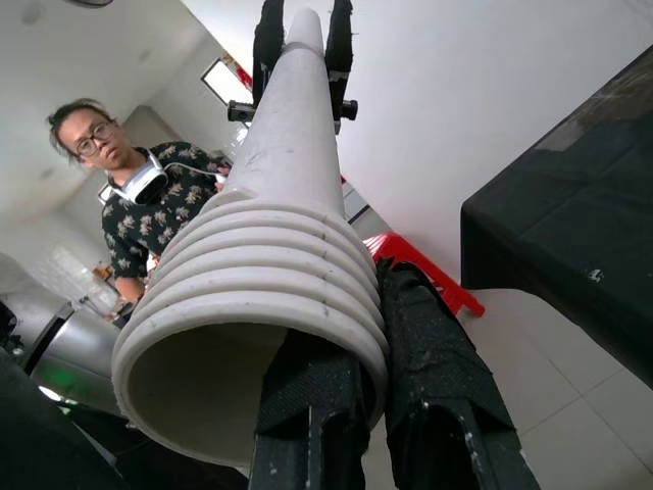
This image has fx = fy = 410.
Operator: Compute the depth of the point at (88, 151) in camera coordinates. Use m.
Robot: 1.241 metres
Operator: Estimate the distance from the camera to the point at (307, 46). Use m.
Robot: 0.249 metres
Operator: Let me know the depth of the point at (339, 17). Use m.
Robot: 0.245 metres
Operator: What's the range from the camera to the point at (379, 341) in m?
Robot: 0.067 metres
Operator: Report the depth value at the point at (172, 441). Use m.
Robot: 0.077 metres
Operator: The point at (169, 408) closer than the point at (118, 247)?
Robot: yes
Operator: How far is the point at (339, 17) from the point at (172, 441) in m?
Robot: 0.243 metres
Operator: Please estimate how far the point at (118, 247) lies from the point at (307, 46). Use m.
Robot: 1.351 metres
